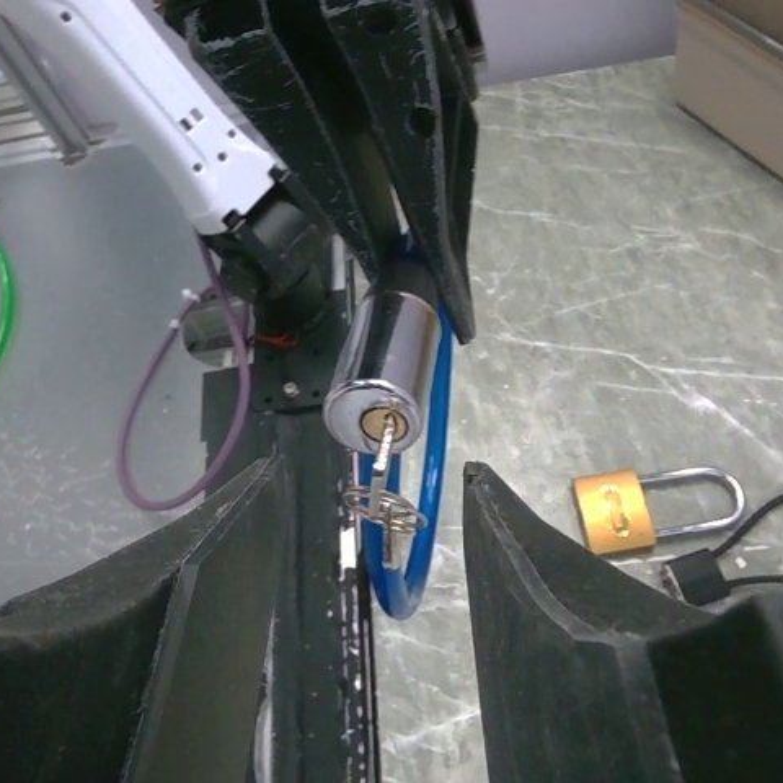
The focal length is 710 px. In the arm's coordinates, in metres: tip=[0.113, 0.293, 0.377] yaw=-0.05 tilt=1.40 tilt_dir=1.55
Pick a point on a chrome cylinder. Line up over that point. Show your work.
Chrome cylinder: pixel (382, 379)
Spot straight below the gripper: (389, 518)
Error right in the picture ≈ 0.002 m
Error up in the picture ≈ 0.026 m
Picture right, in the arm's axes = (cos(yaw), sin(yaw)) = (cos(-0.05), sin(-0.05)) = (0.999, -0.050)
Picture up, in the arm's axes = (-sin(yaw), cos(yaw)) = (0.050, 0.999)
Move = error right × picture right + error up × picture up = 0.002 × (0.999, -0.050) + 0.026 × (0.050, 0.999) = (0.003, 0.026) m
Goal = tip + move = (0.113, 0.293) + (0.003, 0.026) = (0.116, 0.319) m
Length of the move = √(0.003² + 0.026²) = 0.026 m
Lined up already (within 0.02 m)? 0.026 ≥ 0.02, so no
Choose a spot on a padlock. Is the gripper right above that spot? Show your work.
Padlock: pixel (617, 522)
Spot straight below the gripper: (389, 518)
Error right in the picture ≈ 0.107 m
Error up in the picture ≈ 0.107 m
Picture right, in the arm's axes = (cos(yaw), sin(yaw)) = (cos(-0.05), sin(-0.05)) = (0.999, -0.050)
Picture up, in the arm's axes = (-sin(yaw), cos(yaw)) = (0.050, 0.999)
Move = error right × picture right + error up × picture up = 0.107 × (0.999, -0.050) + 0.107 × (0.050, 0.999) = (0.112, 0.102) m
Goal = tip + move = (0.113, 0.293) + (0.112, 0.102) = (0.225, 0.395) m
Length of the move = √(0.112² + 0.102²) = 0.151 m
Lined up (within 0.02 m)? 0.151 ≥ 0.02, so no
